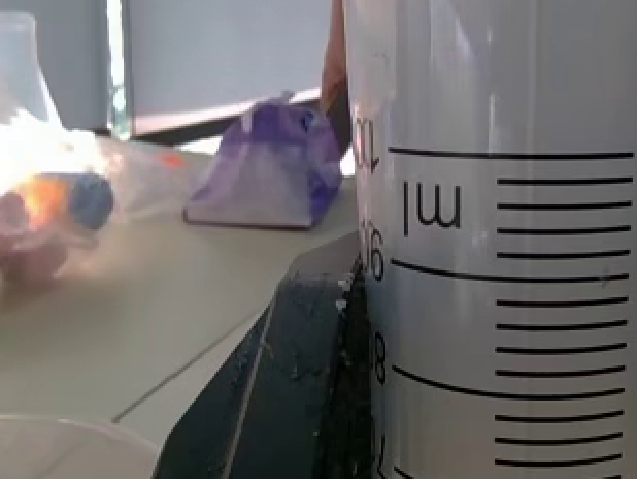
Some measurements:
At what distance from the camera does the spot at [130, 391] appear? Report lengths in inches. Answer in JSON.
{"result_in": 15.8}
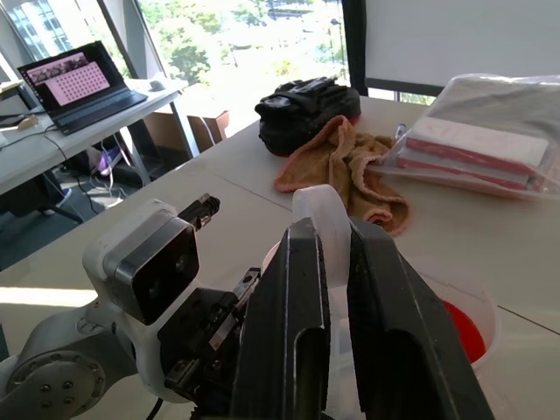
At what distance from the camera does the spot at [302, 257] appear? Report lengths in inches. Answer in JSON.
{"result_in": 2.9}
